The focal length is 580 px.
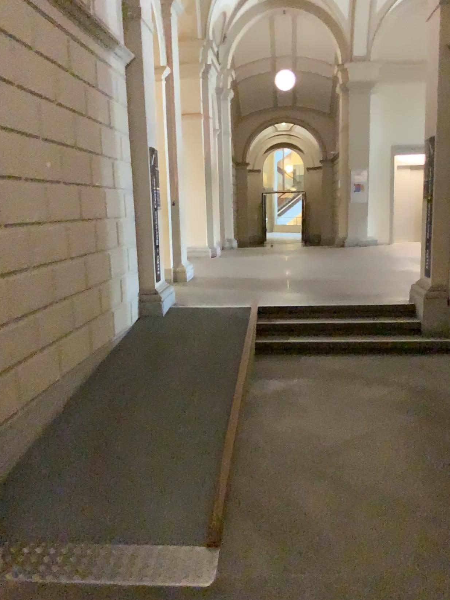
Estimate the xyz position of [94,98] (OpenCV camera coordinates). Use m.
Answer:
(-1.12, -1.74, 5.01)

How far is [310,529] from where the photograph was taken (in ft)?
9.20

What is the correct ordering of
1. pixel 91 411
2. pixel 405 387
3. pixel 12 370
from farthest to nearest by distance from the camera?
pixel 405 387 > pixel 91 411 > pixel 12 370

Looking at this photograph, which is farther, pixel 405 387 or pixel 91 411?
pixel 405 387

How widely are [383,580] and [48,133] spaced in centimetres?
336

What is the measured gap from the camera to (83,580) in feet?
8.08

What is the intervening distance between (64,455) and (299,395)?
78.9 inches

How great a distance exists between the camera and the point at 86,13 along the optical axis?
4831mm

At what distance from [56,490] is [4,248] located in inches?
54.2

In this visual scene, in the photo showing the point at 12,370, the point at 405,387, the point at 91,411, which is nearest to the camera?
the point at 12,370

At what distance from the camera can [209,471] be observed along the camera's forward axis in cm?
328

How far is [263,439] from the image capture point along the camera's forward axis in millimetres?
3883

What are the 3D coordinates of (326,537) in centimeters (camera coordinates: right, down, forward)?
(48, 113, 273)

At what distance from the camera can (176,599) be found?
2336 millimetres

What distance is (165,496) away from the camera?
3060 mm

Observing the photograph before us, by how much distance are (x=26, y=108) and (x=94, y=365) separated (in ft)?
7.07

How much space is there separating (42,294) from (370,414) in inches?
97.9

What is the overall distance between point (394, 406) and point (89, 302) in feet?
8.50

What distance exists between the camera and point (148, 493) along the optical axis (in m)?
3.09

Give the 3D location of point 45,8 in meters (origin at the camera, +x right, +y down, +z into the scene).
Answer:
(-1.23, -2.00, 3.99)

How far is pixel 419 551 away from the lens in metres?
2.60
